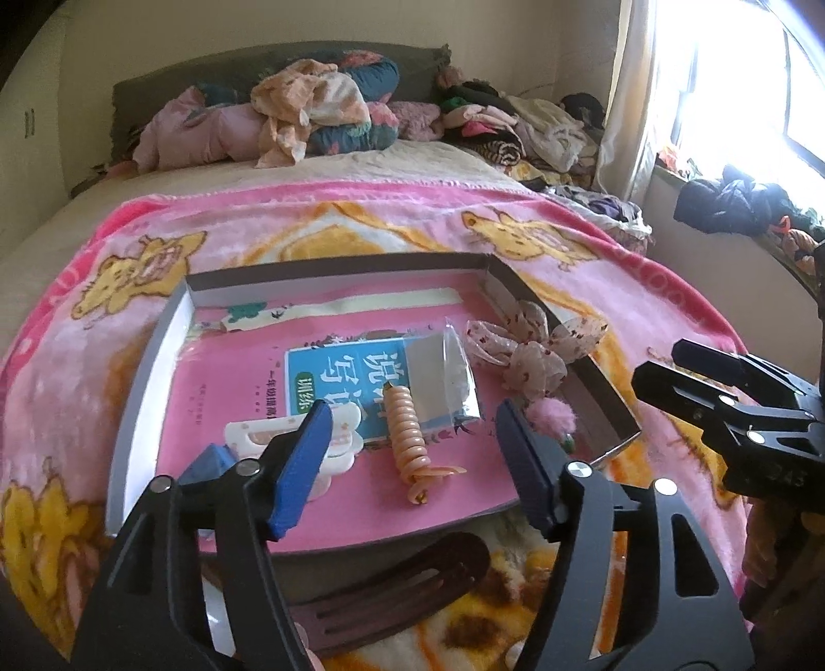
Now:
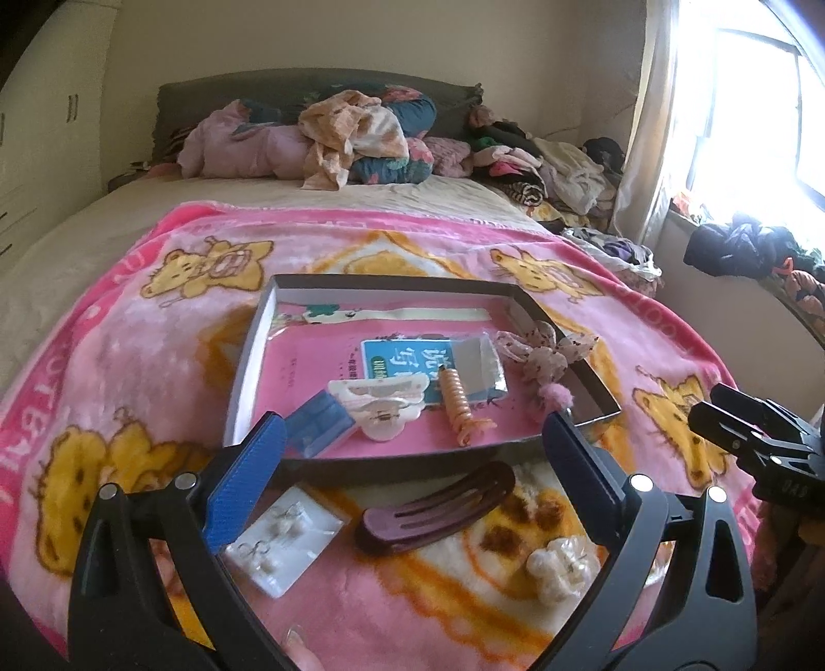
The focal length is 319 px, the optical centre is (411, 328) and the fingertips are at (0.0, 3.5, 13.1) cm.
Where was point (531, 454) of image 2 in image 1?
[515, 504]
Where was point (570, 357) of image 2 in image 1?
[568, 355]
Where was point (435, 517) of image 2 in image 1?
[376, 613]
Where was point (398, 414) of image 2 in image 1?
[319, 469]
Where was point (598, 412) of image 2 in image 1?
[614, 436]
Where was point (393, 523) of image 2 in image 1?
[315, 627]
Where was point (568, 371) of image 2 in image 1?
[568, 377]
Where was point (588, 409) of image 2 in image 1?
[599, 432]
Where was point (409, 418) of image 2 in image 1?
[336, 471]
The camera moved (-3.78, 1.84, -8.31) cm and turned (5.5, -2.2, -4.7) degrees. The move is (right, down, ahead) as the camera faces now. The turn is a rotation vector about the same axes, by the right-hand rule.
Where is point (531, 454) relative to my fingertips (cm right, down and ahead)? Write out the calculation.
Same point in image 1: (515, 504)
Lens distortion: too large to triangulate
Estimated depth ≈ 21.0 cm
Right of the camera ≈ 8.9 cm
Down from the camera ≈ 9.4 cm
From the fingertips = (right, down, depth) - fingertips = (8.9, 9.4, 21.0) - (0.0, 3.5, 13.1) = (8.9, 5.9, 7.9) cm
Between the fingers? no
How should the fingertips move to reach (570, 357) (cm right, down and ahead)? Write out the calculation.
Same point in image 1: (568, 355)
Lens distortion: small
Corrected for the turn = (568, 355) rotated by (-5.5, 2.2, 4.7) degrees = (582, 401)
Shift in y = 401 - 357 = 44 px
Pixels from centre = 401 - 328 = 73 px
Depth = (focal length * move down - pixels from centre * move ahead) / shift = (319 * 1.84 - 73 * (-8.31)) / 44 = (586.96 - (-606.63)) / 44 = 1193.59 / 44 = 27.1 cm
Right of the camera ≈ 14.9 cm
Down from the camera ≈ 2.7 cm
From the fingertips = (right, down, depth) - fingertips = (14.9, 2.7, 27.1) - (0.0, 3.5, 13.1) = (14.9, -0.8, 14.0) cm
Between the fingers? no
